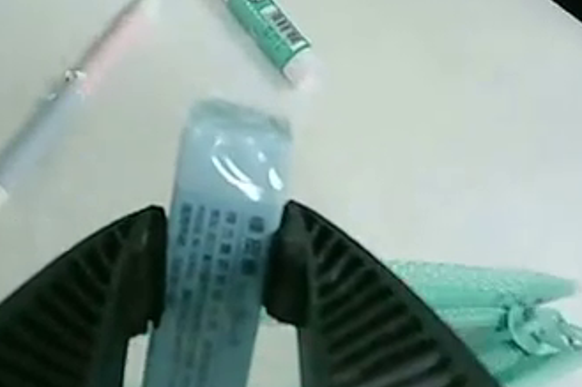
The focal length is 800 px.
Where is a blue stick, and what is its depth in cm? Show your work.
Pixel: (211, 320)
Edge pixels: (164, 295), (260, 310)
Size in the image = sqrt((260 - 164)^2 + (310 - 295)^2) = 97 px
True size ≈ 1.7 cm
Depth = focal length * true size / size in the image = 800 * 1.7 / 97 = 14.0 cm
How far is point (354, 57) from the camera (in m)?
0.429
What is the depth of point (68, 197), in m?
0.364
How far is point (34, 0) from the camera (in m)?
0.412
